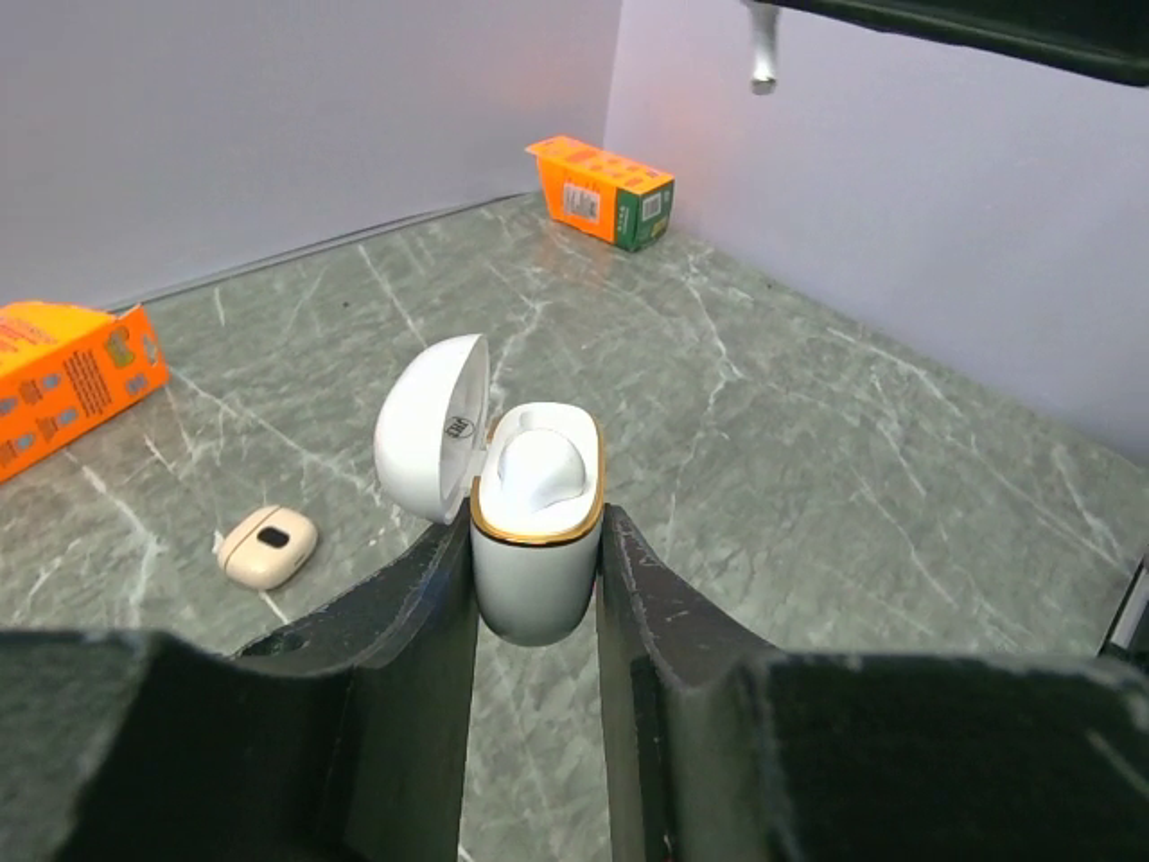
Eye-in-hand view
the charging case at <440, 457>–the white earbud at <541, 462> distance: 0.017m
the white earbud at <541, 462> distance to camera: 0.118m
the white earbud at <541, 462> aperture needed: 0.014m
